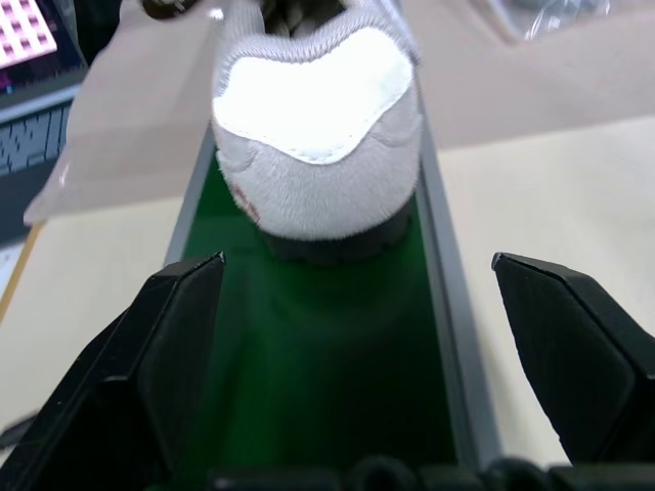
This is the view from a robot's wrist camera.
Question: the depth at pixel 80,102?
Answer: 0.318 m

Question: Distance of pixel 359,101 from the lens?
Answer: 0.114 m

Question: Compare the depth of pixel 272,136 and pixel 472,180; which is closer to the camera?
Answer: pixel 272,136

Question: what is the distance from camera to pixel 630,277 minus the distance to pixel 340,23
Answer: 0.048 m

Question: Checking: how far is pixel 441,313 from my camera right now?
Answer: 0.156 m

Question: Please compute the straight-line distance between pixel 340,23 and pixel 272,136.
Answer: 0.038 m

